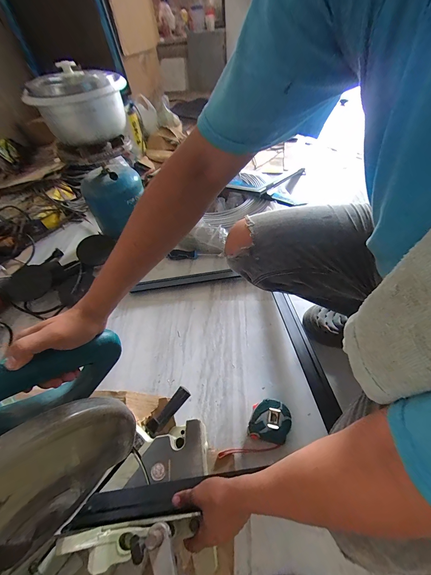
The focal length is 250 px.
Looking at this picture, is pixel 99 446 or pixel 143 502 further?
pixel 143 502

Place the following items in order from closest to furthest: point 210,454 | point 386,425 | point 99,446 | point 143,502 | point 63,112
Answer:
point 386,425 < point 99,446 < point 143,502 < point 210,454 < point 63,112

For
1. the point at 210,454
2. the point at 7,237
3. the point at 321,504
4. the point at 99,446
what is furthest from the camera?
the point at 7,237

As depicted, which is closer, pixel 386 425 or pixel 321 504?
pixel 386 425

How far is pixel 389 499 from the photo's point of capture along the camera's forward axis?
185 millimetres

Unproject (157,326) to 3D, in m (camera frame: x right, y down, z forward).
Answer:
(-0.169, 0.112, 0.719)

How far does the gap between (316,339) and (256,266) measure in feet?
1.026

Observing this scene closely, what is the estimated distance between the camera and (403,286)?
0.572ft

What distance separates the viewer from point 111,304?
13.01 inches

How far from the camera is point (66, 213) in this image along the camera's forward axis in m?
1.059

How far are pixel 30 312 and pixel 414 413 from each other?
3.046 ft

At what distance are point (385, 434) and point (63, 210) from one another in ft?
4.029

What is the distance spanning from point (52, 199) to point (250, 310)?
39.06 inches

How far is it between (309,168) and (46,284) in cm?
120.0

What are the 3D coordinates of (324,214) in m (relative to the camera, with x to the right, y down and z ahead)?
(0.196, -0.131, 0.446)

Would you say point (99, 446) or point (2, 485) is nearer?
point (2, 485)

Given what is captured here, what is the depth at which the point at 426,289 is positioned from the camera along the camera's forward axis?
15.9 cm

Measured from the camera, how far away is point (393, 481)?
18.6 cm

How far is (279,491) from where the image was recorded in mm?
275

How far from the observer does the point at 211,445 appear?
1.701ft

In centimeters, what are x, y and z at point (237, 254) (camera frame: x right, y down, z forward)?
(4.2, -6.2, 46.8)

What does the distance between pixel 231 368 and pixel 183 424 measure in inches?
6.62

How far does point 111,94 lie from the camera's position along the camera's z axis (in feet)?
2.103
